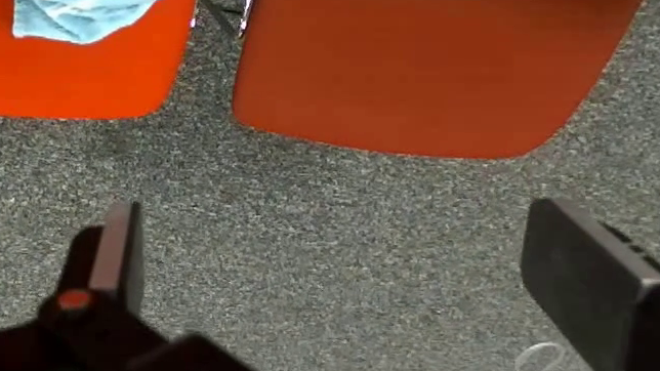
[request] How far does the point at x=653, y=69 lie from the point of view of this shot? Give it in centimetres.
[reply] 152.9 cm
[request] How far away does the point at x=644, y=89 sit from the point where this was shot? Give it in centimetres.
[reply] 155.8 cm
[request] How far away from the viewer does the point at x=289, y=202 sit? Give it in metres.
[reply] 1.498 m
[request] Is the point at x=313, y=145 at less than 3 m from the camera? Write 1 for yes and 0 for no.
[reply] 1
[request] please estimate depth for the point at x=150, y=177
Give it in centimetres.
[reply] 136.3 cm
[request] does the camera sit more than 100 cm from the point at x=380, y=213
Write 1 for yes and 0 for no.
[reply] 1
